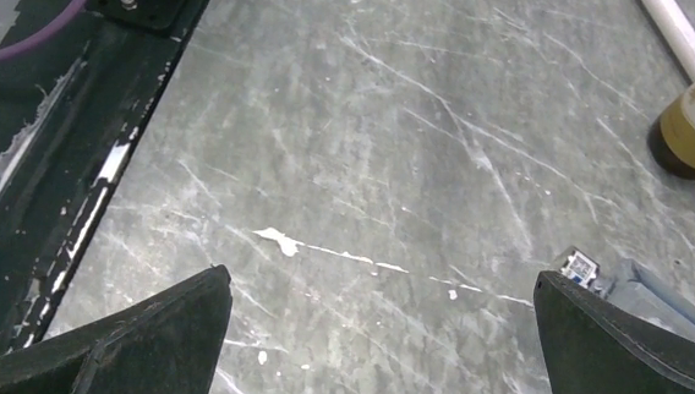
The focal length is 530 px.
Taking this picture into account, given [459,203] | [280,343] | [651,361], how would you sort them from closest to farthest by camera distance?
[651,361] < [280,343] < [459,203]

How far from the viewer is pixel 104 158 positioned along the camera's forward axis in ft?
1.326

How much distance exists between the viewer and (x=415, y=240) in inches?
15.92

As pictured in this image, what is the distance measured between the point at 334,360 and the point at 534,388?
5.70 inches

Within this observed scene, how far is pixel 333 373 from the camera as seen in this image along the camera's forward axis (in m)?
0.356

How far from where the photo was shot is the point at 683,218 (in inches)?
17.39

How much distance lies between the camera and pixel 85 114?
1.364ft

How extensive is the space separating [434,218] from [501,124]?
11.6cm

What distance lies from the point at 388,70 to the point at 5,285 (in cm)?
32.6

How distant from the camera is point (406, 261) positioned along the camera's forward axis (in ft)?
1.299

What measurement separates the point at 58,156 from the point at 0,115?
5.1 centimetres

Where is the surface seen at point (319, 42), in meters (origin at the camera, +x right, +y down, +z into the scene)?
(-0.023, -0.135, 0.475)

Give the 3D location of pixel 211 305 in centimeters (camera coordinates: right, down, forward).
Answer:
(-3.5, 2.8, 13.9)

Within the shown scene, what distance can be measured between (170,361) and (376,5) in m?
0.446

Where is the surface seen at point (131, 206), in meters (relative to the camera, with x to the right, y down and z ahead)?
(-0.151, 0.007, 0.392)

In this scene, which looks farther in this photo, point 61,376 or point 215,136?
point 215,136

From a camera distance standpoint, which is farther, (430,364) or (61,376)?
(430,364)

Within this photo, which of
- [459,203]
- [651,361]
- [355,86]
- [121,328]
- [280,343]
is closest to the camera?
[651,361]

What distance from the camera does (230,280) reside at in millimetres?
375

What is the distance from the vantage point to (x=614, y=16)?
53.9 centimetres

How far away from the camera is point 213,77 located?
0.446 meters

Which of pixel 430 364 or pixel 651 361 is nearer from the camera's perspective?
pixel 651 361

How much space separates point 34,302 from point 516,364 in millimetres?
326
